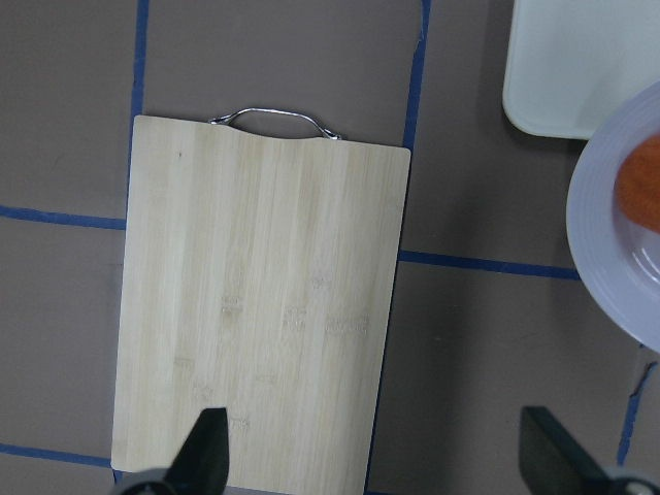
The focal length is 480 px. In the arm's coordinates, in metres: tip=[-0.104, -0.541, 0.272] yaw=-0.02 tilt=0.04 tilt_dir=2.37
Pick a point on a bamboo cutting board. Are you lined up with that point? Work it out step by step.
Bamboo cutting board: pixel (262, 239)
Spot straight below the gripper: (356, 286)
Gap right in the image: about -0.083 m
Gap up in the image: about 0.044 m
Image right, in the arm's axes = (cos(yaw), sin(yaw)) = (cos(-0.02), sin(-0.02)) = (1.000, -0.020)
Image up, in the arm's axes = (-sin(yaw), cos(yaw)) = (0.020, 1.000)
Move = gap right * image right + gap up * image up = -0.083 * (1.000, -0.020) + 0.044 * (0.020, 1.000) = (-0.082, 0.046) m
Goal = tip + move = (-0.104, -0.541) + (-0.082, 0.046) = (-0.186, -0.495) m
Length of the move = sqrt((-0.082)^2 + 0.046^2) = 0.094 m
Lined up (within 0.02 m)? 0.094 >= 0.02, so no
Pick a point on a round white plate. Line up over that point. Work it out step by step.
Round white plate: pixel (615, 252)
Spot straight below the gripper: (356, 286)
Gap right in the image: about 0.194 m
Gap up in the image: about 0.032 m
Image right, in the arm's axes = (cos(yaw), sin(yaw)) = (cos(-0.02), sin(-0.02)) = (1.000, -0.020)
Image up, in the arm's axes = (-sin(yaw), cos(yaw)) = (0.020, 1.000)
Move = gap right * image right + gap up * image up = 0.194 * (1.000, -0.020) + 0.032 * (0.020, 1.000) = (0.195, 0.028) m
Goal = tip + move = (-0.104, -0.541) + (0.195, 0.028) = (0.091, -0.513) m
Length of the move = sqrt(0.195^2 + 0.028^2) = 0.197 m
Already lined up (within 0.02 m)? 0.197 >= 0.02, so no
